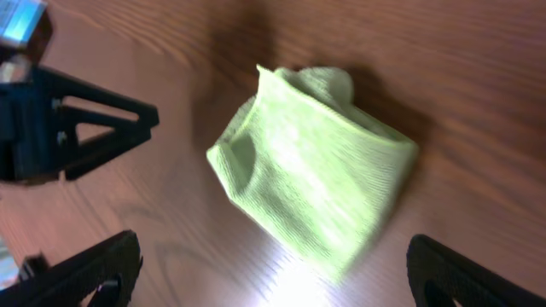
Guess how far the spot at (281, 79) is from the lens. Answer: About 20.7 centimetres.
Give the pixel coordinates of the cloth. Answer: (311, 196)
